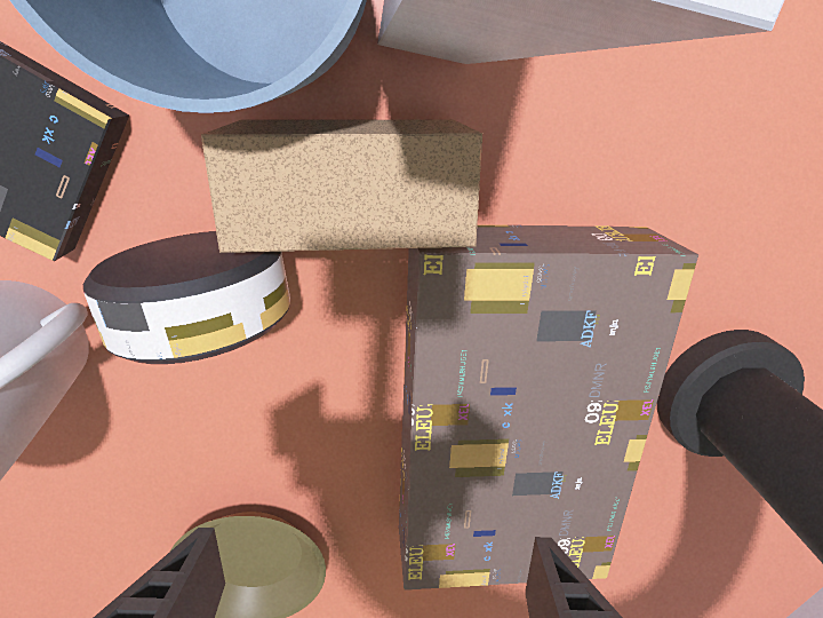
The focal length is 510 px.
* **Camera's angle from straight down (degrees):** 25°
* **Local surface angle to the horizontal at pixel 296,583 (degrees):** 48°
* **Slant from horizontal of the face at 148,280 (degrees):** 90°
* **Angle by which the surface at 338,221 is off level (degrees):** 0°
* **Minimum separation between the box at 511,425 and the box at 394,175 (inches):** 0.3 inches
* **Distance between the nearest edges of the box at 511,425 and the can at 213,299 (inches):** 2.4 inches
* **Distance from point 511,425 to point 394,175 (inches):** 6.1 inches
